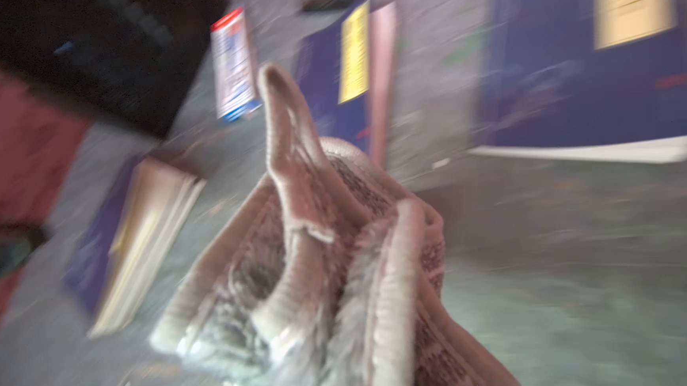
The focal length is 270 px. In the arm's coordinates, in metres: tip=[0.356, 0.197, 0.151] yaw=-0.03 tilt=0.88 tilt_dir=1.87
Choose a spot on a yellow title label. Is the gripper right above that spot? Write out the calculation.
Yellow title label: at (354, 46)
Spot straight below the gripper: (423, 318)
Offset right in the picture ≈ -0.054 m
Offset up in the picture ≈ 0.266 m
Picture right, in the arm's axes = (cos(yaw), sin(yaw)) = (cos(-0.03), sin(-0.03)) = (1.000, -0.030)
Picture up, in the arm's axes = (-sin(yaw), cos(yaw)) = (0.030, 1.000)
Move = offset right · picture right + offset up · picture up = -0.054 · (1.000, -0.030) + 0.266 · (0.030, 1.000) = (-0.046, 0.268) m
Target = tip + move = (0.356, 0.197) + (-0.046, 0.268) = (0.310, 0.465) m
Length of the move = √((-0.046)² + 0.268²) = 0.272 m
Lined up (within 0.02 m)? 0.272 ≥ 0.02, so no
